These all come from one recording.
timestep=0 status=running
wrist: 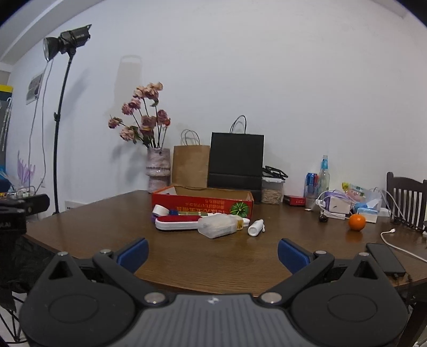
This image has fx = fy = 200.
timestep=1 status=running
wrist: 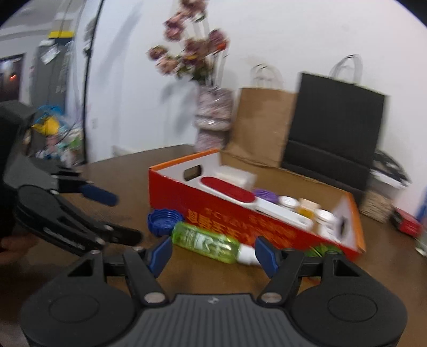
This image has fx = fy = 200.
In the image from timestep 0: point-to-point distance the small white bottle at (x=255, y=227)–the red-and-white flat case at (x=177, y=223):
20.1 centimetres.
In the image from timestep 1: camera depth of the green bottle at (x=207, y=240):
24.3 centimetres.
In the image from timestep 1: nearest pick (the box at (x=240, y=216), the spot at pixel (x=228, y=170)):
The box at (x=240, y=216).
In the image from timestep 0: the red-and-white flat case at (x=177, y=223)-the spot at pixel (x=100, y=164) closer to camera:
The red-and-white flat case at (x=177, y=223).
